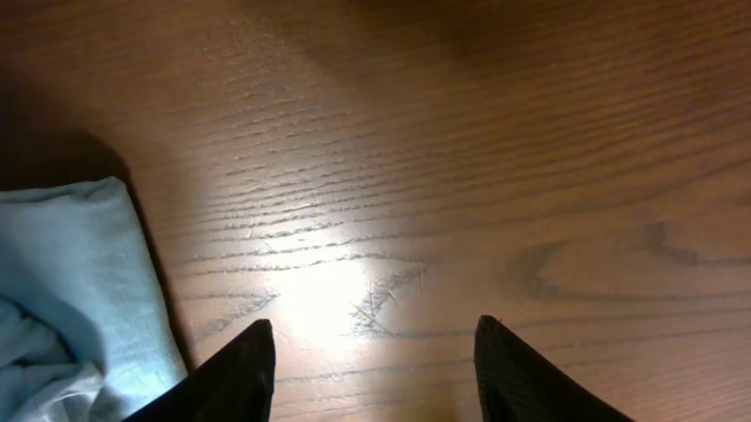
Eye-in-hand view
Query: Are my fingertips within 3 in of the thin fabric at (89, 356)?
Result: no
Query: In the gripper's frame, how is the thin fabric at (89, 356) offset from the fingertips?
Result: left by 5.4 in, down by 2.8 in, forward by 2.6 in
